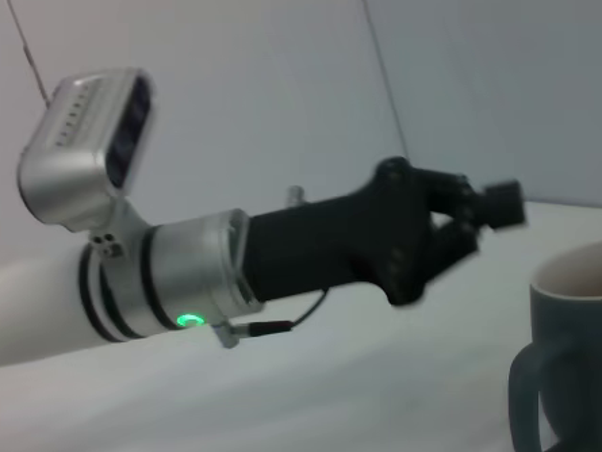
From the camera, the point at column 129, row 156 is more distant than the point at column 601, row 367 by 90mm.
Compared with the point at column 305, row 332, the point at column 130, row 56 is farther from the lens by 209mm.
Measured from the camera, the farther of the point at column 210, row 347 and the point at column 89, row 261 is the point at column 210, row 347.
The depth of the point at column 328, row 77 is 953mm.
The 3D distance between the point at column 210, row 347 and the point at column 305, row 332 comes to 87mm.
Measured in 3D, the distance from the point at column 601, row 367 to the point at column 129, row 156 is 251mm.
